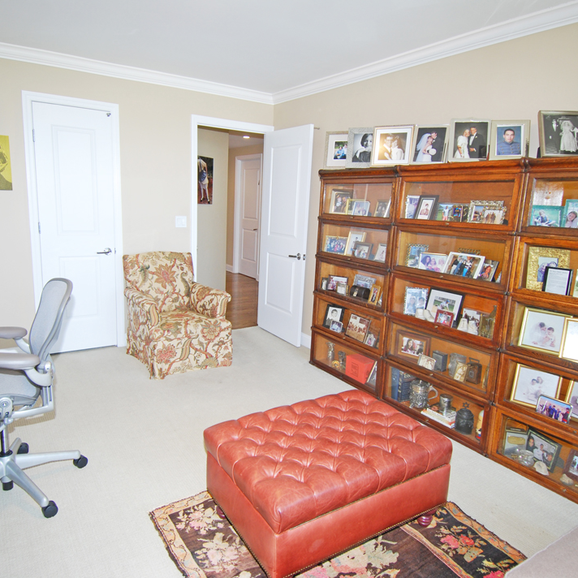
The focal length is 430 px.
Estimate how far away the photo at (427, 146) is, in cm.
271.8
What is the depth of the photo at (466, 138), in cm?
248.1
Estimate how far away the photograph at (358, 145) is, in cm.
321.0
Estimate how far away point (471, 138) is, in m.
2.466
